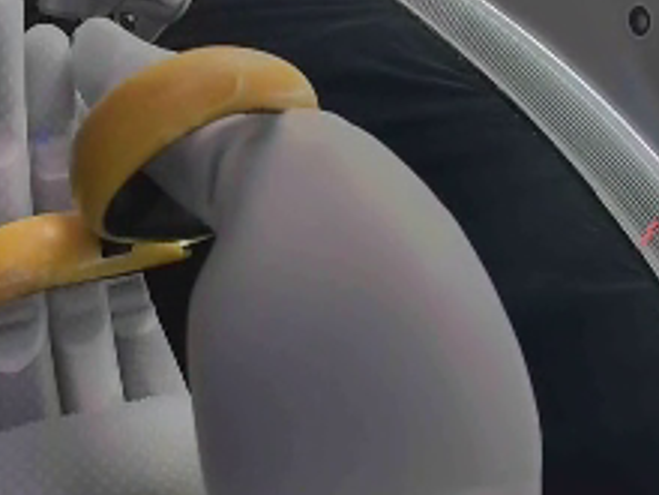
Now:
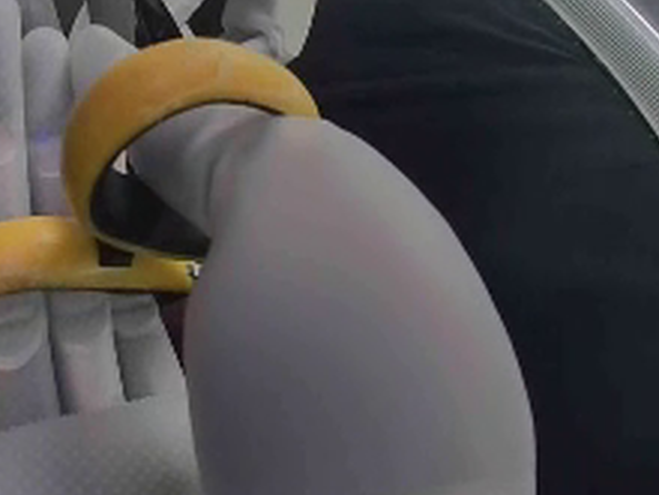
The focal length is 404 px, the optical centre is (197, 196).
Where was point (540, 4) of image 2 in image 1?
[441, 42]
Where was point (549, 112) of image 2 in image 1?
[455, 145]
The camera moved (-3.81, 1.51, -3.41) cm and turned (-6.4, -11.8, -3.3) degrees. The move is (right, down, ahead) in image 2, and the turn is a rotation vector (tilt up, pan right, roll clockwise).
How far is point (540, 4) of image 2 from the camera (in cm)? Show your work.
In image 1: (441, 42)
Lens distortion: too large to triangulate
Depth by eye ≈ 120.7 cm
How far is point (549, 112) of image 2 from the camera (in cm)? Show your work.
In image 1: (455, 145)
Lens distortion: too large to triangulate
Depth by eye ≈ 94.5 cm
